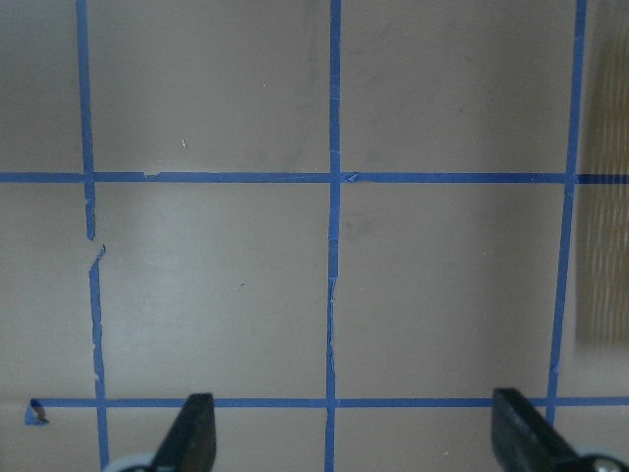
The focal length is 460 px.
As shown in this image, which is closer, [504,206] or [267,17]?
[267,17]

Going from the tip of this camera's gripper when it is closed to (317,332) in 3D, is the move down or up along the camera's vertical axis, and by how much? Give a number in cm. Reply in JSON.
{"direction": "down", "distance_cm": 4.4}

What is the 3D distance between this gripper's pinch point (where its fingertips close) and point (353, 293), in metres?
0.31

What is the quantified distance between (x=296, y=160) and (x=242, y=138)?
5.7 cm

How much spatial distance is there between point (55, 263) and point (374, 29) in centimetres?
39.3

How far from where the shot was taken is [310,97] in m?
0.45

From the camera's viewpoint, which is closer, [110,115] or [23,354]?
[110,115]

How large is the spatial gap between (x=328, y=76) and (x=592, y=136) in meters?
0.27

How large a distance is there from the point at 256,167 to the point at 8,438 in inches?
15.64

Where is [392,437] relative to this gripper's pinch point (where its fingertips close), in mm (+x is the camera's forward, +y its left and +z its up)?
(335, -71, -160)

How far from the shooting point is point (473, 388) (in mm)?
489

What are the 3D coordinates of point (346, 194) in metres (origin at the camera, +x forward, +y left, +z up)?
(0.459, -0.030, 0.042)

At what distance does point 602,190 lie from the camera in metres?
0.46

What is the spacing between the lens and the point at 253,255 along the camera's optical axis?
18.36 inches

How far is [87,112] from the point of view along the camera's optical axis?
0.44m

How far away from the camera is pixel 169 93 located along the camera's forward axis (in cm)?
44.3

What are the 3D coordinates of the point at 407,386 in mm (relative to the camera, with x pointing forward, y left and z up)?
(488, -97, -161)

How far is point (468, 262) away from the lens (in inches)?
18.52

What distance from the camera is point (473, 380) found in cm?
48.8

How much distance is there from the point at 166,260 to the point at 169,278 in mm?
20

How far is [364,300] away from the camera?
47.4cm

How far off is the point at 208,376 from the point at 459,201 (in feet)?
1.04

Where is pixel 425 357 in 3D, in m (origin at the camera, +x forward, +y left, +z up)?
(0.484, -0.115, -0.128)

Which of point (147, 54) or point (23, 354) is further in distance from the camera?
point (23, 354)

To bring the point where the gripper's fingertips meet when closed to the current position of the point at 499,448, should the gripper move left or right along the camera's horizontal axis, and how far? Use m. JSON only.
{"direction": "right", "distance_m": 0.046}
